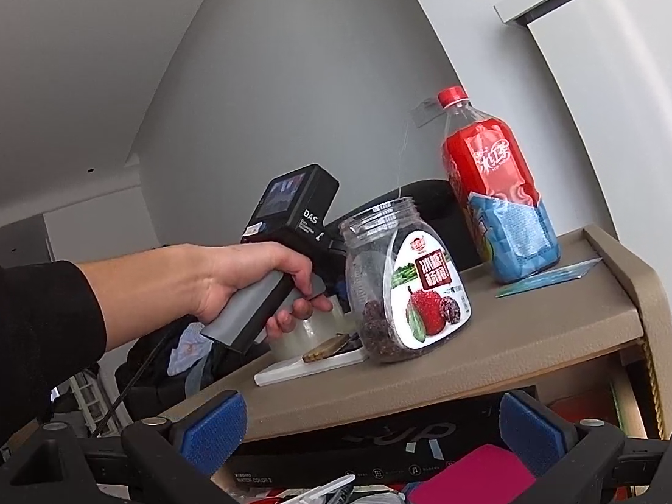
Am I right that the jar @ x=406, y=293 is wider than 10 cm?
no
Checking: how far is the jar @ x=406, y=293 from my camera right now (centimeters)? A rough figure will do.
about 31 cm
